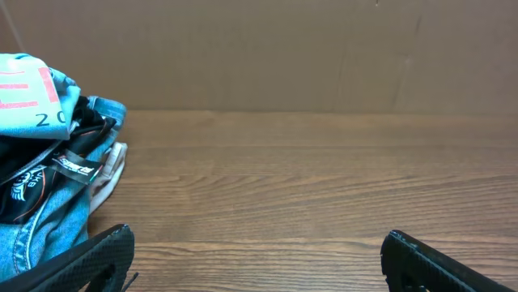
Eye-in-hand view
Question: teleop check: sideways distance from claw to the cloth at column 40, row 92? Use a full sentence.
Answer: The lateral shift required before the jaws line up with the cloth at column 40, row 92 is 21.2 cm to the left.

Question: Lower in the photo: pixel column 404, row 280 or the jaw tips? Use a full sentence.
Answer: Pixel column 404, row 280 is lower in the photo.

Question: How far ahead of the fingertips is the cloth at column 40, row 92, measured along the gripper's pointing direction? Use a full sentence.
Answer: Along the gripper's pointing direction, the cloth at column 40, row 92 lies ahead of the fingertips by 17.8 cm.

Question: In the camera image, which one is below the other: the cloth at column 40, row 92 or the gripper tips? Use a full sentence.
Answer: The gripper tips appear below the cloth at column 40, row 92 in the camera image.

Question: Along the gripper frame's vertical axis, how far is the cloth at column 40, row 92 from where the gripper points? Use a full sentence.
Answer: To line the gripper up with the cloth at column 40, row 92 in its own frame, it must move 0.8 cm up.

